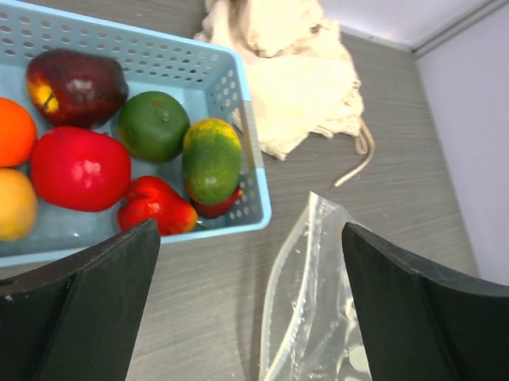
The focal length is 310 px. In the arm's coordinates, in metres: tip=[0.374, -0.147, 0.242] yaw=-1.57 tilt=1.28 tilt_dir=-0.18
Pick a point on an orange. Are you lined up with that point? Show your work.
Orange: pixel (18, 130)
Spot straight below the gripper: (143, 267)
Gap right in the picture ~ -0.125 m
Gap up in the picture ~ 0.094 m
Picture right, in the arm's axes = (cos(yaw), sin(yaw)) = (cos(-1.57), sin(-1.57)) = (0.001, -1.000)
Picture up, in the arm's axes = (-sin(yaw), cos(yaw)) = (1.000, 0.001)
Move = gap right * picture right + gap up * picture up = -0.125 * (0.001, -1.000) + 0.094 * (1.000, 0.001) = (0.094, 0.125) m
Goal = tip + move = (0.374, -0.147) + (0.094, 0.125) = (0.468, -0.022) m
Length of the move = sqrt(0.094**2 + 0.125**2) = 0.156 m
Lined up (within 0.02 m)? 0.156 >= 0.02, so no
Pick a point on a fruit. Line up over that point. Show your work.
Fruit: pixel (80, 167)
Spot straight below the gripper: (143, 267)
Gap right in the picture ~ -0.077 m
Gap up in the picture ~ 0.069 m
Picture right, in the arm's axes = (cos(yaw), sin(yaw)) = (cos(-1.57), sin(-1.57)) = (0.001, -1.000)
Picture up, in the arm's axes = (-sin(yaw), cos(yaw)) = (1.000, 0.001)
Move = gap right * picture right + gap up * picture up = -0.077 * (0.001, -1.000) + 0.069 * (1.000, 0.001) = (0.069, 0.077) m
Goal = tip + move = (0.374, -0.147) + (0.069, 0.077) = (0.443, -0.070) m
Length of the move = sqrt(0.069**2 + 0.077**2) = 0.103 m
Lined up to begin with (within 0.02 m)? 0.103 >= 0.02, so no
